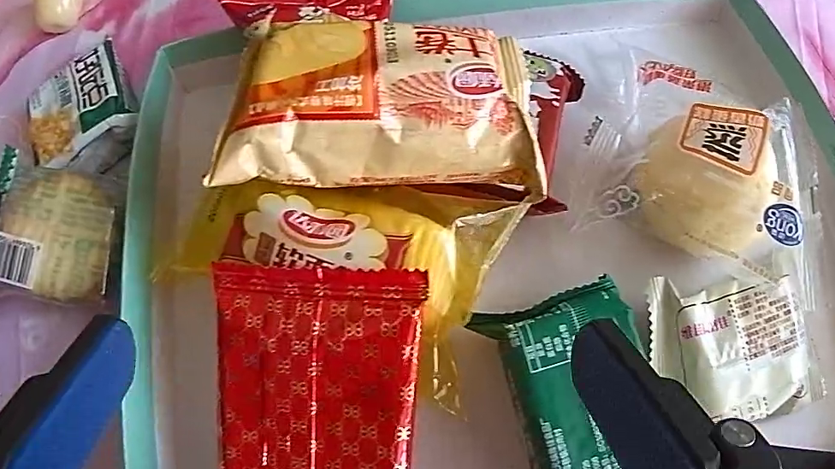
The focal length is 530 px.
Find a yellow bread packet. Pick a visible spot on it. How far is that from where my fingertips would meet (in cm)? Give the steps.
Where the fingertips would meet: pixel (352, 311), depth ≈ 12.9 cm
Yellow bread packet: pixel (336, 104), depth ≈ 13.7 cm
Forward = object depth - fingertip depth = 13.7 - 12.9 = 0.8 cm
Right of the fingertips ≈ -0.4 cm
Down from the fingertips ≈ -5.3 cm
Straight-line distance = sqrt(forward^2 + right^2 + down^2) = sqrt(0.8^2 + (-0.4)^2 + (-5.3)^2) = 5.4 cm
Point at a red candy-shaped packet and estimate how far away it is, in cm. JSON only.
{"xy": [317, 347], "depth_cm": 13.4}
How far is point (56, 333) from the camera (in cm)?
18.2
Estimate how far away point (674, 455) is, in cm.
6.1
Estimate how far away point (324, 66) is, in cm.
14.2
